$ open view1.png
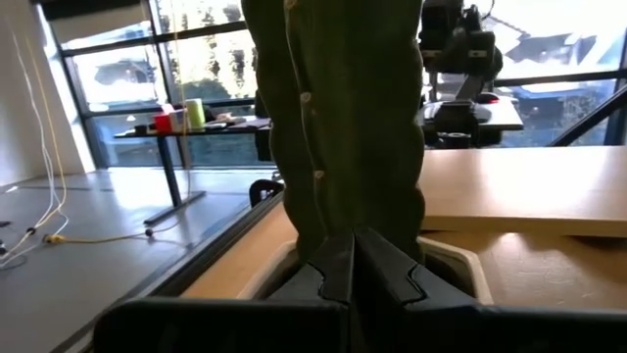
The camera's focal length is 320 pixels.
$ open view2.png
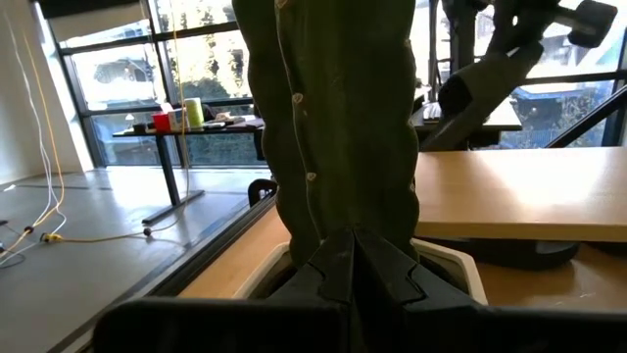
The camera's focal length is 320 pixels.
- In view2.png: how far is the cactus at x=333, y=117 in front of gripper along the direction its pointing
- 1.1 cm.
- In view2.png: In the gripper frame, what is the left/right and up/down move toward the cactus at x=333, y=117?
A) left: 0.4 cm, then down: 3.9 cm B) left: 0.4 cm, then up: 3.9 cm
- B
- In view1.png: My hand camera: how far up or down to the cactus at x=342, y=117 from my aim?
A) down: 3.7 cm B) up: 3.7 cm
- B
